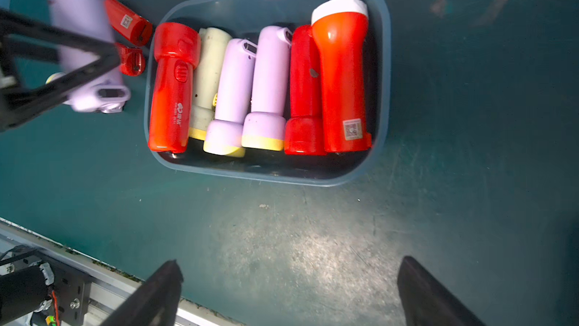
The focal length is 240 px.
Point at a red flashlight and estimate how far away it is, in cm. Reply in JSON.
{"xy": [176, 39], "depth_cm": 24.6}
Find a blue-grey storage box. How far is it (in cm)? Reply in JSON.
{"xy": [282, 3], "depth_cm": 23.5}
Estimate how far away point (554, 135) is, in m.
0.200
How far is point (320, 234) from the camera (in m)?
0.258
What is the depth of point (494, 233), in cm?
20.9
